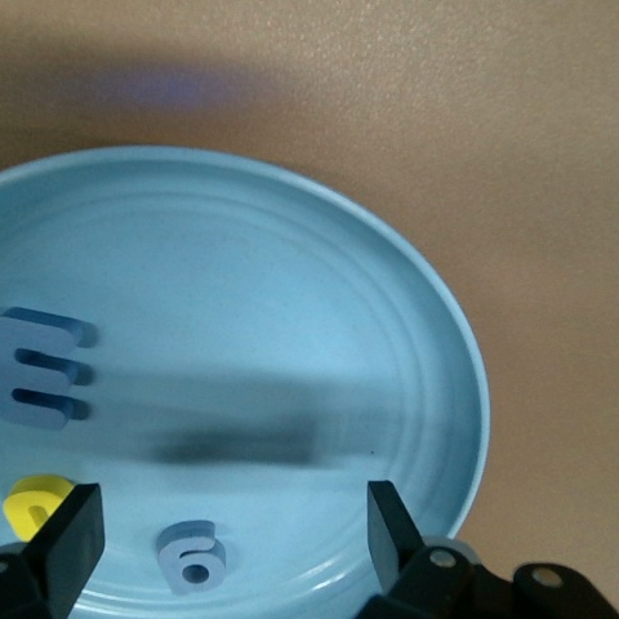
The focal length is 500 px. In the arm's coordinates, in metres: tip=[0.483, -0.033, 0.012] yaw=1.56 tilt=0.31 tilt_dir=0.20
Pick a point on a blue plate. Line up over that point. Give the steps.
Blue plate: pixel (281, 357)
Where the gripper would land: (234, 462)
Offset right in the image ≈ 0.017 m
Offset up in the image ≈ 0.041 m
Image right, in the arm's axes = (cos(yaw), sin(yaw)) = (cos(1.56), sin(1.56)) = (0.011, 1.000)
Image up, in the arm's axes = (-sin(yaw), cos(yaw)) = (-1.000, 0.011)
Move = offset right × image right + offset up × image up = 0.017 × (0.011, 1.000) + 0.041 × (-1.000, 0.011) = (-0.041, 0.017) m
Target = tip + move = (0.483, -0.033) + (-0.041, 0.017) = (0.442, -0.016) m
Length of the move = √((-0.041)² + 0.017²) = 0.044 m
Lined up before the move (within 0.02 m)? 0.044 ≥ 0.02, so no
